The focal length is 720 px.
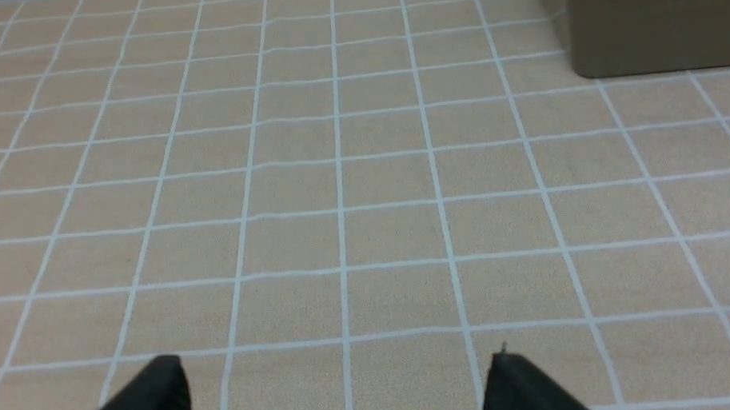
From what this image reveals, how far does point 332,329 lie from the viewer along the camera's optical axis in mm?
291

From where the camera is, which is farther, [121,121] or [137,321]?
[121,121]

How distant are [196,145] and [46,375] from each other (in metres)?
0.15

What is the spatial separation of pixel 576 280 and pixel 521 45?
186 millimetres

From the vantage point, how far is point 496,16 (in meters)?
0.47

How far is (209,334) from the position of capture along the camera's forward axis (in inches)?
11.54

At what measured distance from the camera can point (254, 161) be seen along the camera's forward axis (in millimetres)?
378

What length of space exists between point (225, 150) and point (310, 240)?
0.09 meters

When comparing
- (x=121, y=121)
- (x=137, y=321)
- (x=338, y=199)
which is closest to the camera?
(x=137, y=321)

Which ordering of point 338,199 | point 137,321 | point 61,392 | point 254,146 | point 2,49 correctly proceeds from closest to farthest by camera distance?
point 61,392, point 137,321, point 338,199, point 254,146, point 2,49

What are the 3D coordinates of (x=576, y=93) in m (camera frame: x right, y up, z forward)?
(0.113, 0.060, 0.398)

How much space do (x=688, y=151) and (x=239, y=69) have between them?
25.6 cm

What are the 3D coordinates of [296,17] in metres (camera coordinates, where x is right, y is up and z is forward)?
(-0.047, 0.127, 0.492)

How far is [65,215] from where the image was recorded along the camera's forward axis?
1.168 ft

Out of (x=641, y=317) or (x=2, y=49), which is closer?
(x=641, y=317)

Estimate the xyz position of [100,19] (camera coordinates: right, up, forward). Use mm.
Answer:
(-189, 133, 512)

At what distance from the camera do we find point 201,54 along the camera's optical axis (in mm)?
465

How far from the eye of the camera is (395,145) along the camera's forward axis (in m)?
0.38

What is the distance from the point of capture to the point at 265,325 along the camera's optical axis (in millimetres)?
295

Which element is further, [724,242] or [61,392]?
[724,242]

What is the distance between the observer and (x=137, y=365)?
0.28m

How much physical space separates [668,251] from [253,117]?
0.734 ft

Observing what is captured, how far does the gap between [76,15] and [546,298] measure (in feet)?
1.32
